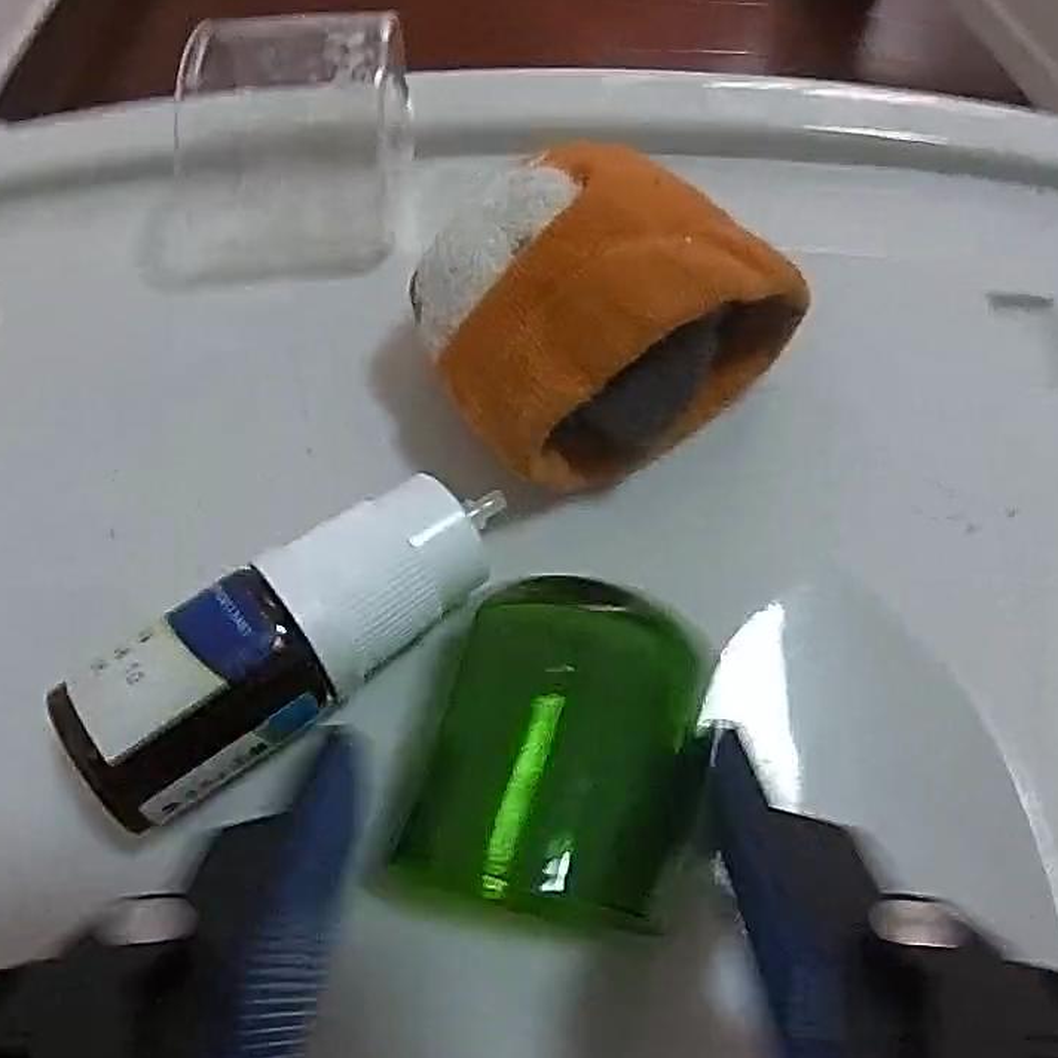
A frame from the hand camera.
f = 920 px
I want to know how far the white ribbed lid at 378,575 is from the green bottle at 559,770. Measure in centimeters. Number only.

3.4

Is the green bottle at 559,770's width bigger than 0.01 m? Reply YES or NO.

YES

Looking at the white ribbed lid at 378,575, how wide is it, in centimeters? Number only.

1.9

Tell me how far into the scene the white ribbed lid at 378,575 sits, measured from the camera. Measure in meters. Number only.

0.117

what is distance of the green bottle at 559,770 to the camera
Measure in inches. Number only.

4.2

